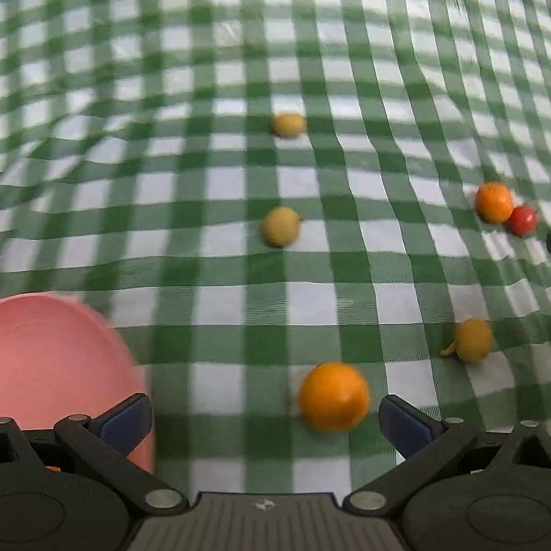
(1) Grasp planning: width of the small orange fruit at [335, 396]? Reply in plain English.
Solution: The small orange fruit at [335, 396] is roughly 3.9 cm across.
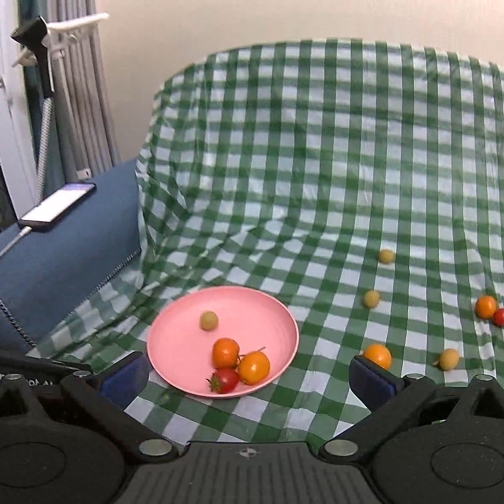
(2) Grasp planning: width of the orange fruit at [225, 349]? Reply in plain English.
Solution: The orange fruit at [225, 349] is roughly 3.2 cm across.
